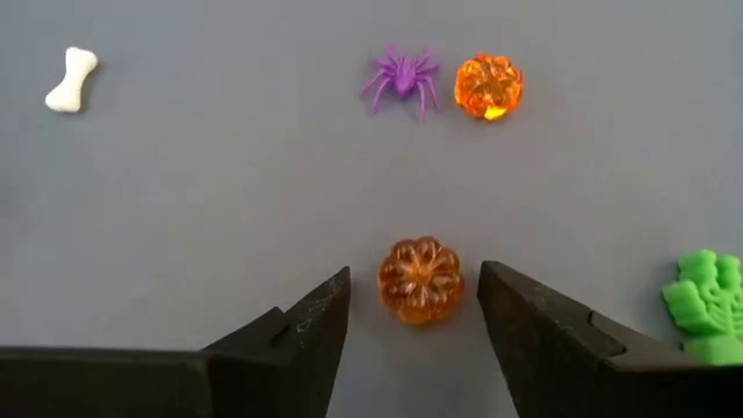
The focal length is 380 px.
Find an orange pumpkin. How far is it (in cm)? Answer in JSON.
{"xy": [423, 280], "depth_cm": 10.3}
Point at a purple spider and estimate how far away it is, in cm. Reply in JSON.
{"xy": [399, 77], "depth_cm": 13.2}
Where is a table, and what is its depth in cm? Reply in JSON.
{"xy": [209, 199], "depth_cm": 11.7}
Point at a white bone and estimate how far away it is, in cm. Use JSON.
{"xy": [67, 80], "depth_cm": 12.8}
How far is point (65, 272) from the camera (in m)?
0.11
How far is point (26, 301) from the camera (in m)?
0.10
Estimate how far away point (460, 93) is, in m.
0.13
